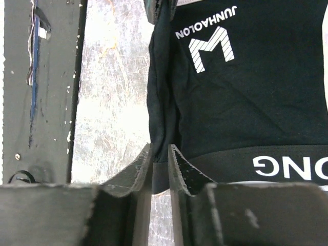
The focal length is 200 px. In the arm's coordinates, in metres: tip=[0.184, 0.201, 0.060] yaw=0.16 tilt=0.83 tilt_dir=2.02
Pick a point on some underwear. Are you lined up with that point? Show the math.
Underwear: pixel (246, 87)
Where the gripper would land if it went straight down: (170, 144)
Gap right in the picture ≈ 0.061 m
Gap up in the picture ≈ 0.048 m
Picture right, in the arm's axes = (cos(yaw), sin(yaw)) = (cos(0.16), sin(0.16)) = (0.987, 0.159)
Picture up, in the arm's axes = (-sin(yaw), cos(yaw)) = (-0.159, 0.987)
Move = gap right × picture right + gap up × picture up = 0.061 × (0.987, 0.159) + 0.048 × (-0.159, 0.987) = (0.053, 0.057) m
Goal = tip + move = (0.184, 0.201) + (0.053, 0.057) = (0.237, 0.258) m
Length of the move = √(0.053² + 0.057²) = 0.078 m
Lined up (within 0.02 m)? 0.078 ≥ 0.02, so no
